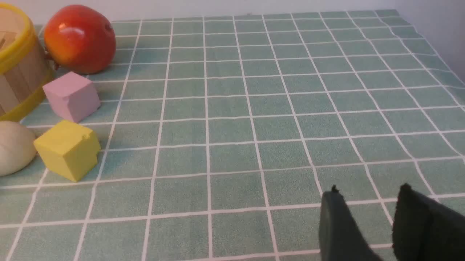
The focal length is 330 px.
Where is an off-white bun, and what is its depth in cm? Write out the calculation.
Position in the image: (12, 147)
Endpoints: (18, 122), (18, 170)
Apparent span = 170 - 122 = 48 px
Actual span ~ 4.3 cm
Depth = focal length * actual span / apparent span = 330 * 4.3 / 48 = 29.6 cm
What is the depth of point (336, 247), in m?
0.084
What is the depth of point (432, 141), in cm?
32.9
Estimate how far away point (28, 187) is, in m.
0.283
